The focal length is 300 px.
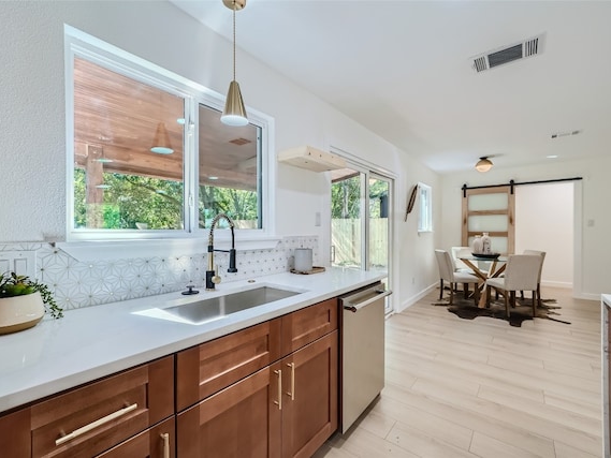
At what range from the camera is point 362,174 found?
350 cm

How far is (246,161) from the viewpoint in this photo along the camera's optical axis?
81.4 inches

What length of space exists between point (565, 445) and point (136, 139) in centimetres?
288

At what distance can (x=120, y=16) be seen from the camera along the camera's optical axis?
136 centimetres

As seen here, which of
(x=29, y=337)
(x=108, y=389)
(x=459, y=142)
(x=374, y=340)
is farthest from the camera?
(x=459, y=142)

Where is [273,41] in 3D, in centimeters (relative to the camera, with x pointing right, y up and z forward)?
(-20, 117, 186)

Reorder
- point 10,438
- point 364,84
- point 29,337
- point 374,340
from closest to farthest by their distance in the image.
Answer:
point 10,438
point 29,337
point 374,340
point 364,84

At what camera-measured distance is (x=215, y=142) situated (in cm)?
187

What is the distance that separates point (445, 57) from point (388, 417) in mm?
2437

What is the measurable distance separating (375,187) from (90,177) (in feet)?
10.5

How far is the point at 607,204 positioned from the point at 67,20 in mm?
7012

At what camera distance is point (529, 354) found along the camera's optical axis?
2.87 metres

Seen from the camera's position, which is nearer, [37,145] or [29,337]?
[29,337]

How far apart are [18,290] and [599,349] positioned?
4.54 metres

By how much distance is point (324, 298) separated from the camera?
1541 mm

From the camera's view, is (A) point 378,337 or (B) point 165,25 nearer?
(B) point 165,25

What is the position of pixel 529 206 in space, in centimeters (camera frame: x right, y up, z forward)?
(488, 49, 645)

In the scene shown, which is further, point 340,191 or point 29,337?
point 340,191

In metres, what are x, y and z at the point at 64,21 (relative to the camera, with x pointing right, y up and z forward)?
(-0.96, 0.83, 1.19)

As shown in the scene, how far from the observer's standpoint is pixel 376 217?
13.0 feet

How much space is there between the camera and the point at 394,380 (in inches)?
94.6

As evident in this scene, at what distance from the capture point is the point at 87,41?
4.23 ft

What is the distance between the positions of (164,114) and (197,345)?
4.18 ft
